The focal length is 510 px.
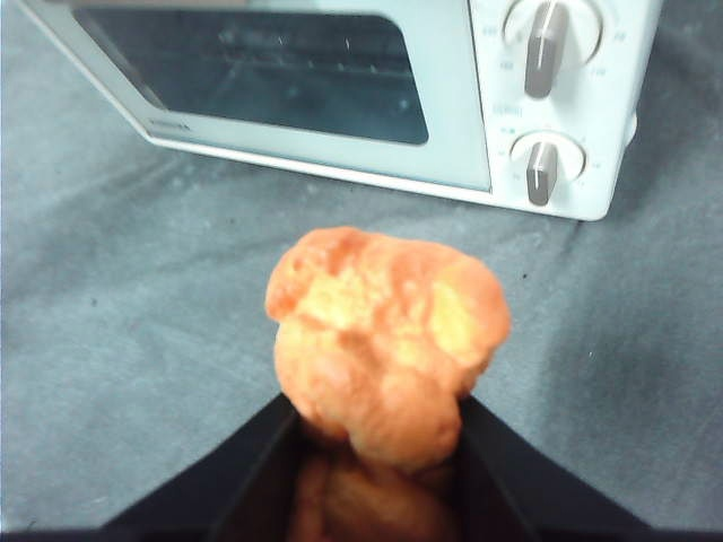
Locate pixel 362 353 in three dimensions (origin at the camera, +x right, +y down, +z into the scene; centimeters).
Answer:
(-0.2, 1.5, 9.1)

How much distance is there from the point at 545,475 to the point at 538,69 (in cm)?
16.3

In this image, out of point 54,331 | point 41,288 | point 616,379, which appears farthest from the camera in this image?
point 41,288

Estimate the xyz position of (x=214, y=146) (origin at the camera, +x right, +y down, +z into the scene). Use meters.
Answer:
(-0.126, -0.100, 0.412)

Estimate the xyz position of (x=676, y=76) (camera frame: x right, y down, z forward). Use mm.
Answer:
(216, -137, 361)

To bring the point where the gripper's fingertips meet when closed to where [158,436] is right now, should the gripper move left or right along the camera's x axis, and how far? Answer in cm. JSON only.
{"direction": "left", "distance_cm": 13.9}

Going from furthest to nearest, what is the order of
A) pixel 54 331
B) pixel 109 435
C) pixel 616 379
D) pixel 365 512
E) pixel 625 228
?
pixel 54 331, pixel 109 435, pixel 625 228, pixel 616 379, pixel 365 512

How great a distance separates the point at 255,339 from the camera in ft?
1.143

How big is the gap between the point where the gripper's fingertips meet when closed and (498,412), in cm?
18.5

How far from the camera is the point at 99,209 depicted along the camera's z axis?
452 mm

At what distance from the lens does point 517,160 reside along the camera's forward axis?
272mm

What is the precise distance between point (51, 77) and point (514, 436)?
67.0 cm

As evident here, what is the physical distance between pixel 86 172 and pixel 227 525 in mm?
496

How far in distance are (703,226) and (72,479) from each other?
42.7 centimetres

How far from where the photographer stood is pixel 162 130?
0.418m

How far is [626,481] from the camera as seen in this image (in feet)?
0.836

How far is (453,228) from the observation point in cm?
34.9

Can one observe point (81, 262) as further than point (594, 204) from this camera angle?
Yes

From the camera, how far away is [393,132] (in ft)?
0.994

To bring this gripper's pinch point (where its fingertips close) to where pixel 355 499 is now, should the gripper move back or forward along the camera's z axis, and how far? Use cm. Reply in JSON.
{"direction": "back", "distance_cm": 3.4}

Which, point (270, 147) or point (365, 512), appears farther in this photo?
point (270, 147)

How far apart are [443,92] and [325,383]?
0.666ft

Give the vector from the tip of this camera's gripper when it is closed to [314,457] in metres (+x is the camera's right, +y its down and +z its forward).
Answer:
(-0.012, 0.008, -0.023)

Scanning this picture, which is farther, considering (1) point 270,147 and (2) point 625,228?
(1) point 270,147

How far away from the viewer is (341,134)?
32.8 centimetres

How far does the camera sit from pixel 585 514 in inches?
2.70

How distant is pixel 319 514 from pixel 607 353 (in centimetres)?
23.9
